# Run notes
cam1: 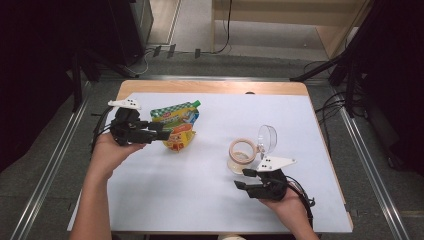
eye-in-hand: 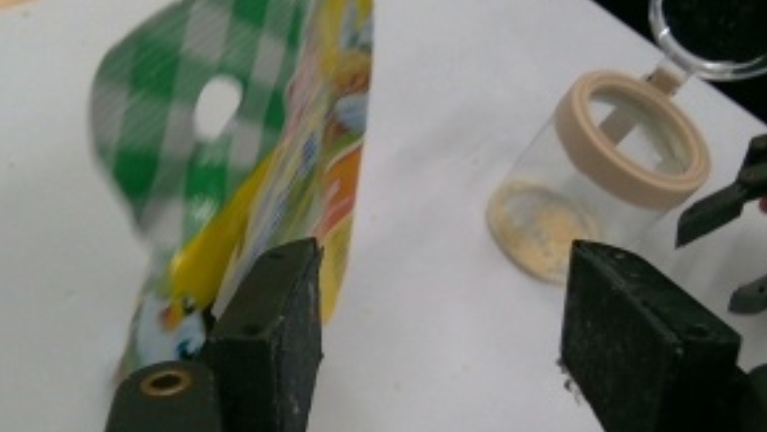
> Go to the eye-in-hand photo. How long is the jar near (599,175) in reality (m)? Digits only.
0.118
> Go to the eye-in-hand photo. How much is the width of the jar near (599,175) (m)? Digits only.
0.073
